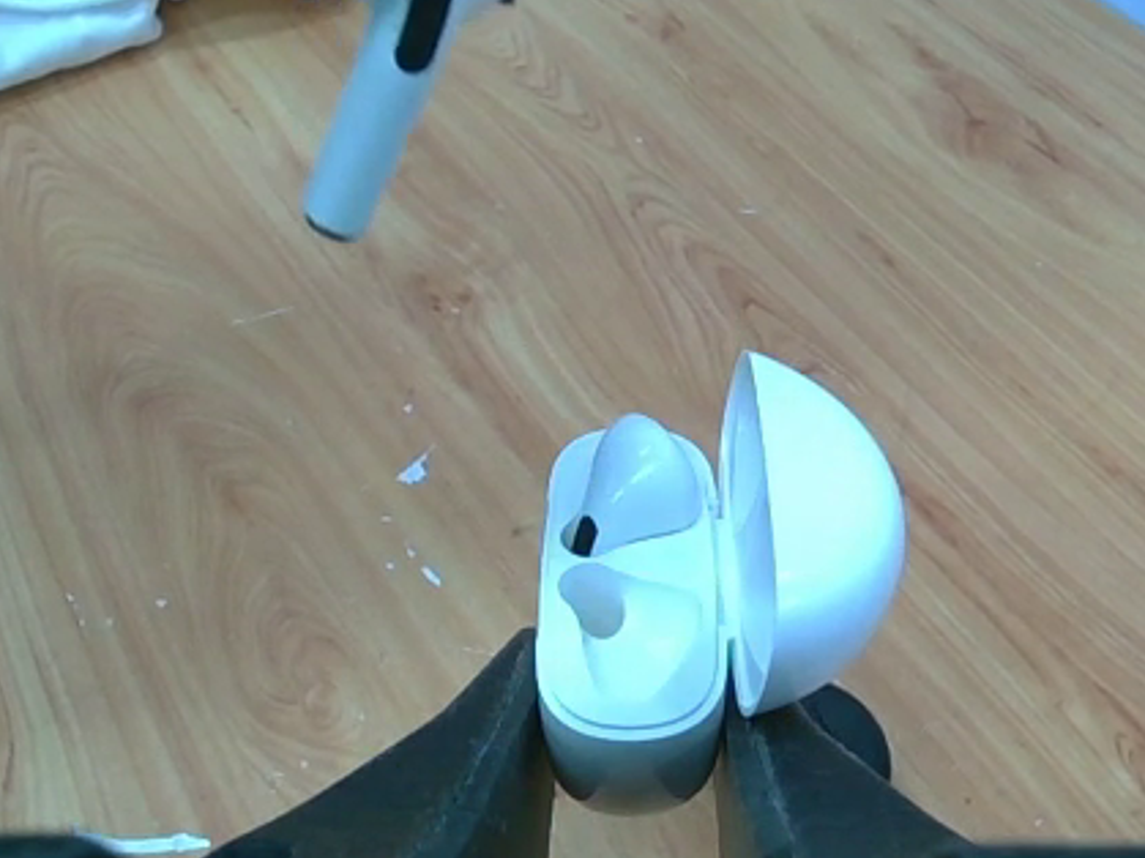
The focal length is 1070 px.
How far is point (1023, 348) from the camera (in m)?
0.42
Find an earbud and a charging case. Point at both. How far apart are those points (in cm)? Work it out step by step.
Earbud: at (646, 493), depth: about 12.4 cm
Charging case: at (755, 602), depth: about 10.9 cm
Gap across the image: about 1.6 cm
Depth gap = 12.4 - 10.9 = 1.5 cm
Total distance = sqrt(gap across the image^2 + depth gap^2) = sqrt(1.6^2 + 1.5^2) = 2.2 cm
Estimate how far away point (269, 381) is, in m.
0.37
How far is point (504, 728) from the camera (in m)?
0.11
